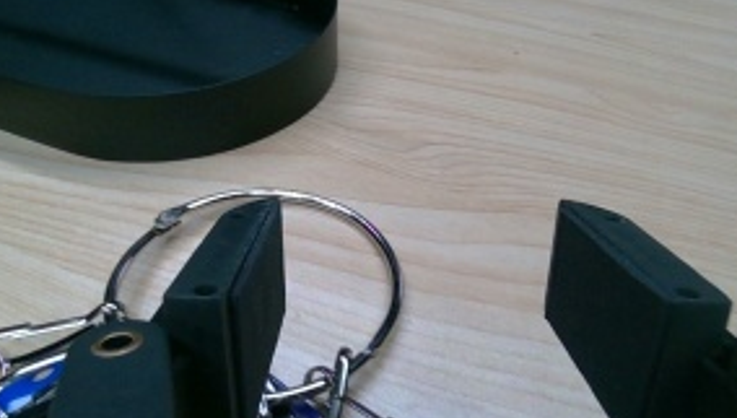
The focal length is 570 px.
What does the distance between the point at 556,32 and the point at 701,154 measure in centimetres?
11.2

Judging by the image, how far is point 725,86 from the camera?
0.903 feet

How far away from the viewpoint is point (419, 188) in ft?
0.699

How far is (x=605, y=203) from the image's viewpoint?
210mm

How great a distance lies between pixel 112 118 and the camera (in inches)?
8.03

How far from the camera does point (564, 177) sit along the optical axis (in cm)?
22.0

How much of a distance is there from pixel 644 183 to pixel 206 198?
16.6cm

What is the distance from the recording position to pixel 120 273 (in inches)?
6.61

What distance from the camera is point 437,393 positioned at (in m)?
0.152

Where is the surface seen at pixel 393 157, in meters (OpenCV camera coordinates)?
(0.010, -0.021, 0.226)

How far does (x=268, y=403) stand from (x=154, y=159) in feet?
0.395

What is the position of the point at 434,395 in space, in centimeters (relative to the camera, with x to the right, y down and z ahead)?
(1.8, 5.1, 15.2)

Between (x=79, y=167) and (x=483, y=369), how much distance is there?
0.545 feet

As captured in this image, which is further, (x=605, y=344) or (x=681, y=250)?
(x=681, y=250)

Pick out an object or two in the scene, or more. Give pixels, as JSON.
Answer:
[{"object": "ring", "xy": [265, 196]}]

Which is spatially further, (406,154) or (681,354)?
(406,154)

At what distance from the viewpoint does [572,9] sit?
13.08 inches
